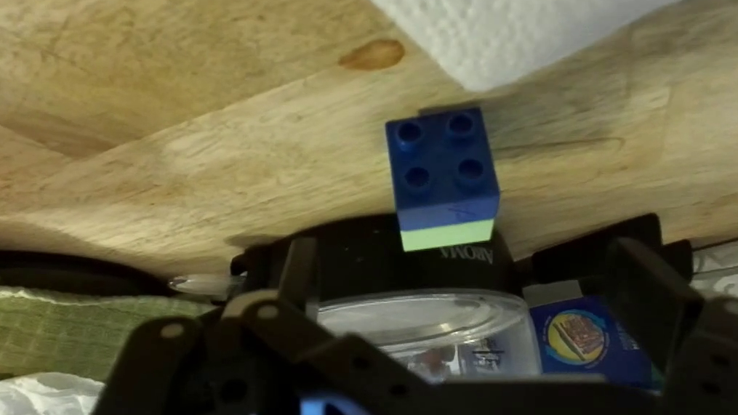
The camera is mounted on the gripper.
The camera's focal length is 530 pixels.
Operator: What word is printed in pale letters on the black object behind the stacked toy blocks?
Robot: Aroma
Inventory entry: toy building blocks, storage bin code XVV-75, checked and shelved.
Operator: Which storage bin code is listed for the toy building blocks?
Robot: The toy building blocks are listed under storage bin code XVV-75.
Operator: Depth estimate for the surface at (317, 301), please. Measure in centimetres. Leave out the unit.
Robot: 14.4
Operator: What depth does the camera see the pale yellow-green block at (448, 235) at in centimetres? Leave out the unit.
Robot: 18.8
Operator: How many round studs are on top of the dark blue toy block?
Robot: Four
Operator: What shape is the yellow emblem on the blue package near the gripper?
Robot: Round, like an oval
